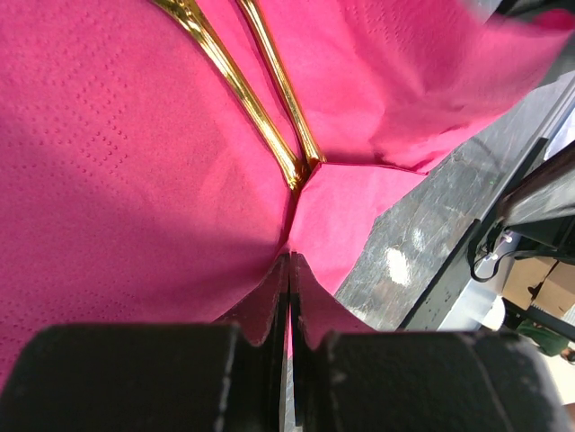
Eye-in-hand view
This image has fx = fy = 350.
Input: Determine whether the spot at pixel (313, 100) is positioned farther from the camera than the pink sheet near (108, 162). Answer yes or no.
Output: Yes.
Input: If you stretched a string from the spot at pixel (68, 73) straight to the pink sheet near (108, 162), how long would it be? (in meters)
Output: About 0.021 meters.
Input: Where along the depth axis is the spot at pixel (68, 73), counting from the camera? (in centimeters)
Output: Its depth is about 7.1 centimeters.
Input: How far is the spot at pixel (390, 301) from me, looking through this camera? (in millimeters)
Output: 281 millimeters, roughly.
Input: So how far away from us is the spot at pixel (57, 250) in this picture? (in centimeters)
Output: Roughly 8.5 centimeters.
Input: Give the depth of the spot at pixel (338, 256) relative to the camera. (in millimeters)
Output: About 171 millimeters from the camera.
